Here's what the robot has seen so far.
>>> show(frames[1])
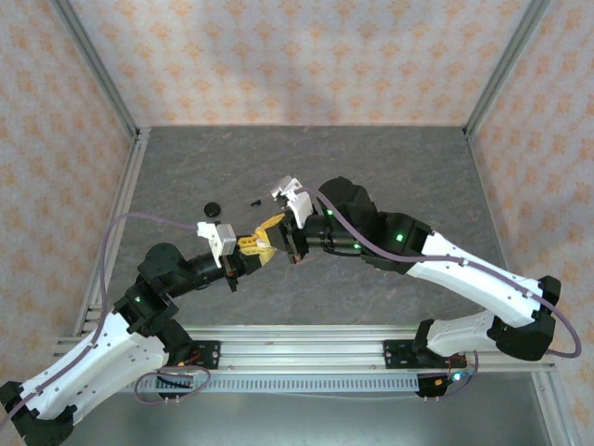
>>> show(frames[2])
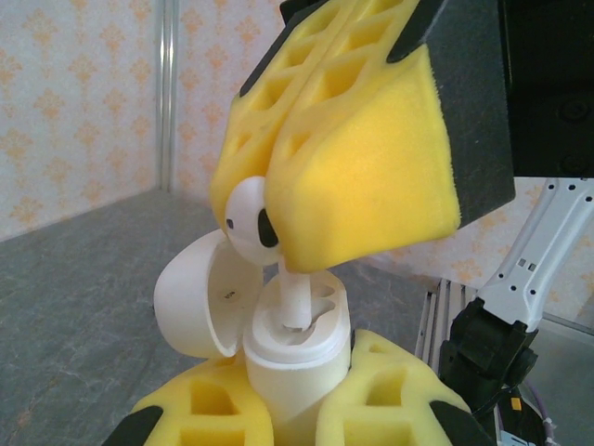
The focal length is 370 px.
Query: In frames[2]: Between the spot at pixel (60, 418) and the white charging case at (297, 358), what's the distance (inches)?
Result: ~17.1 in
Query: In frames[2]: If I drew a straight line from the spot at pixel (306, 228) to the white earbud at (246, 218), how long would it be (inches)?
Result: ~0.5 in
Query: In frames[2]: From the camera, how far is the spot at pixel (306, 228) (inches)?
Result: ~2.2 in
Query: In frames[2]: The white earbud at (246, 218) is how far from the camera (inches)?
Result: ~2.5 in
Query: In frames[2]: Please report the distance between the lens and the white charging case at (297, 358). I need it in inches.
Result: ~2.4 in
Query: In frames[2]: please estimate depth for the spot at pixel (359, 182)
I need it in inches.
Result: ~2.3 in
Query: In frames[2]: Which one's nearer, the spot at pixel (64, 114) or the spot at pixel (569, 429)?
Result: the spot at pixel (569, 429)
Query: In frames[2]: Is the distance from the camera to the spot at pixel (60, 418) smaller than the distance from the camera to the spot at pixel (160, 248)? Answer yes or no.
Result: yes
